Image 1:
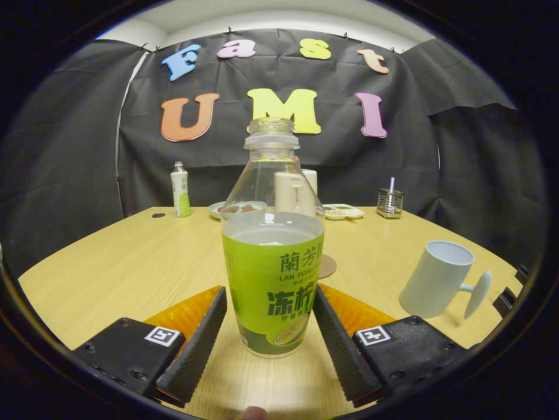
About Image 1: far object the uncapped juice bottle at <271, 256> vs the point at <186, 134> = point at <186, 134>
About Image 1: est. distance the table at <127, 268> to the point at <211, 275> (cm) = 16.6
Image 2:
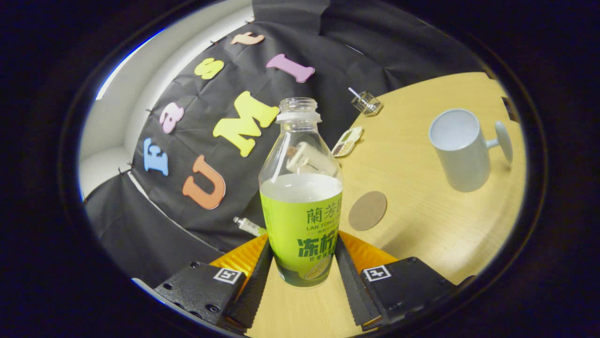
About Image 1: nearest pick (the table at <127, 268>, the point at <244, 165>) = table at <127, 268>
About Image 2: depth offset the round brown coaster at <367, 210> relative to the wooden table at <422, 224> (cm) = 13.5
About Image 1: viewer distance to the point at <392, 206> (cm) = 57.9
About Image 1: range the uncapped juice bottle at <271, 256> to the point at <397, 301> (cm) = 22.0
